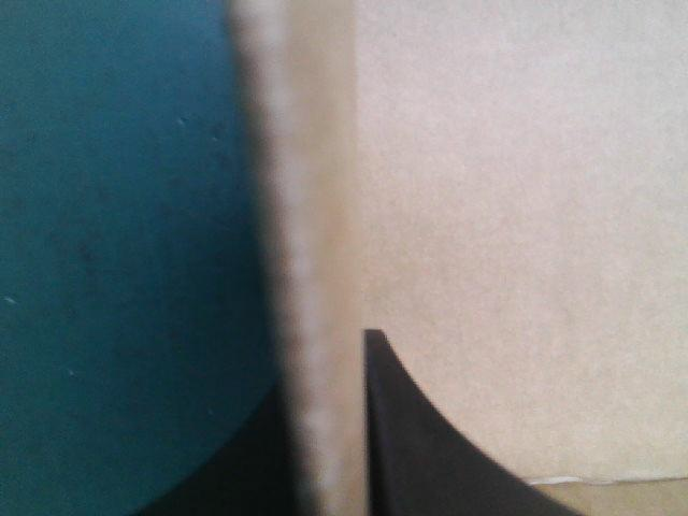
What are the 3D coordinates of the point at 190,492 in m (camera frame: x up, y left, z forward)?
(-0.030, 0.017, 0.062)

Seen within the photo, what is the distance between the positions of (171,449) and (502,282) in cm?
11.5

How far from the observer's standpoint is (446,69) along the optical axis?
0.460 feet

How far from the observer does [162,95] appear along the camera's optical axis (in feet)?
0.444

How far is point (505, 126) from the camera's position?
14.5cm

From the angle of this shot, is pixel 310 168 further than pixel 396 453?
Yes

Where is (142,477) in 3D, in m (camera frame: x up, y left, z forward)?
(-0.079, 0.063, 0.172)

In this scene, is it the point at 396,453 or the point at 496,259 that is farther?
the point at 496,259

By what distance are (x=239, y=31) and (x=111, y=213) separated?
0.059m

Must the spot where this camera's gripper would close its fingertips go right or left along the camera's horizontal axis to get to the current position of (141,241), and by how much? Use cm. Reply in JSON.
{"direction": "left", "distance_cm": 5.7}

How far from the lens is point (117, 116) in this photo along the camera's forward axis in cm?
13.7

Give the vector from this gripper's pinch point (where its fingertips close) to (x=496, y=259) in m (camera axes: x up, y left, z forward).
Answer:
(0.023, -0.044, 0.035)

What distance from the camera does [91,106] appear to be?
13.6cm

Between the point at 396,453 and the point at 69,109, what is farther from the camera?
the point at 69,109

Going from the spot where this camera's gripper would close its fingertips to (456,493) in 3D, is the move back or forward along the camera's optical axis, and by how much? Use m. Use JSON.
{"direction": "back", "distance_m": 0.059}

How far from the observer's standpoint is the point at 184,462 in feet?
0.564

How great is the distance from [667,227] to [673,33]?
0.054 m

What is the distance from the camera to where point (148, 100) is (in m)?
0.136

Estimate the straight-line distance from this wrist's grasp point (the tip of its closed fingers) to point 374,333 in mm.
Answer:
12

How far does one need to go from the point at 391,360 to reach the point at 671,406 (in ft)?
0.412

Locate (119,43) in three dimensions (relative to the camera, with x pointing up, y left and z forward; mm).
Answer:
(47, 55, 134)

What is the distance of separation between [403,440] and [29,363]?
0.128 meters

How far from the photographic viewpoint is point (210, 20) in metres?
0.132

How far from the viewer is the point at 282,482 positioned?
65 mm

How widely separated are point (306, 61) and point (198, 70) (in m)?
0.027
